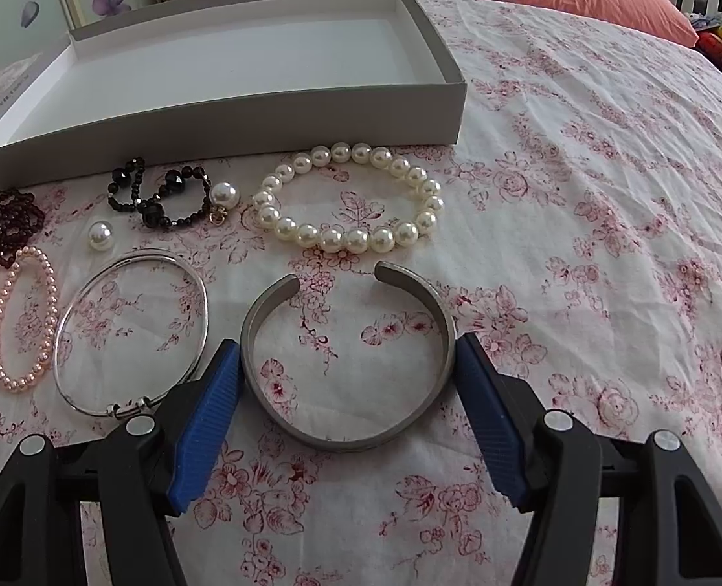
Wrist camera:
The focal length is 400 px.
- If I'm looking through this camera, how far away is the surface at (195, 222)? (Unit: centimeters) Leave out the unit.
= 15.9
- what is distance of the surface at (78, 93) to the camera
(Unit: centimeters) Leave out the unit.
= 23.0
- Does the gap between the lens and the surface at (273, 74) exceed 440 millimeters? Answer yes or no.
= No
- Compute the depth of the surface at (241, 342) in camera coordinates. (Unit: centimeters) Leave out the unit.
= 12.3
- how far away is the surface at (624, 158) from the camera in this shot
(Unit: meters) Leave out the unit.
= 0.183
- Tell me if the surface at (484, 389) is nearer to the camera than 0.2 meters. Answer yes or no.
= Yes
